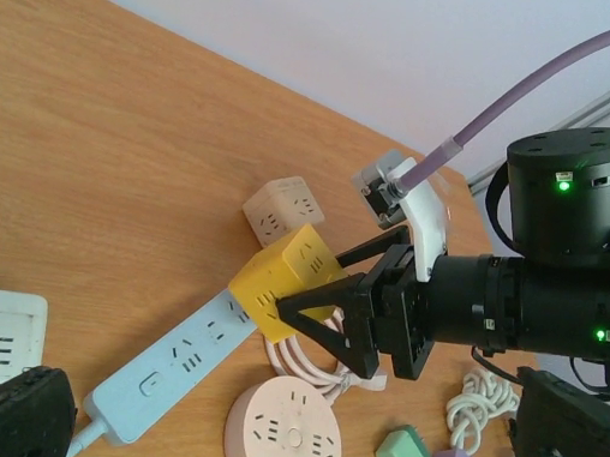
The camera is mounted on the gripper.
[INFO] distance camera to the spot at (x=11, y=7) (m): 0.435
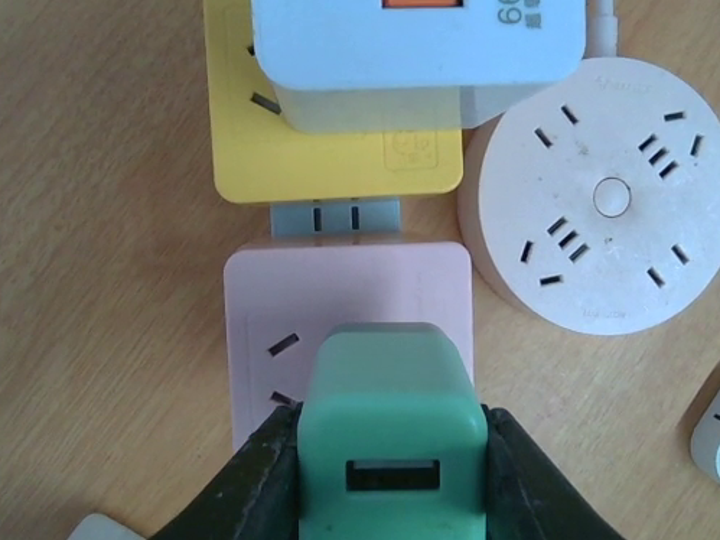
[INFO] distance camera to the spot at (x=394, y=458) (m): 0.076
